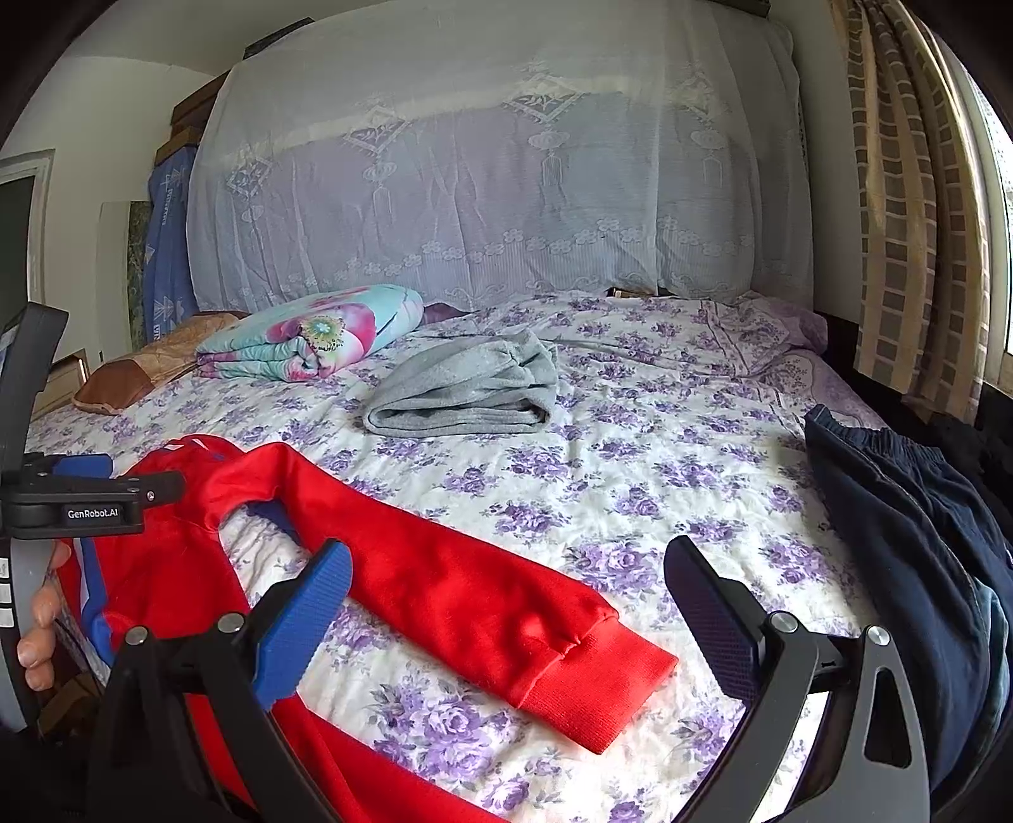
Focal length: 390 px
I'm trying to figure out if the floral bedspread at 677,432 or the ribbed cuff is closer to the camera. Which?
ribbed cuff
The grey garment at 469,384, length end to end in cm? Just the number.
23.4
How far is the floral bedspread at 677,432 to the ribbed cuff at 589,692 in cm? Just the number.
37.7
What's the z-distance of the grey garment at 469,384 from the camera in cm? Just the number.
46.2
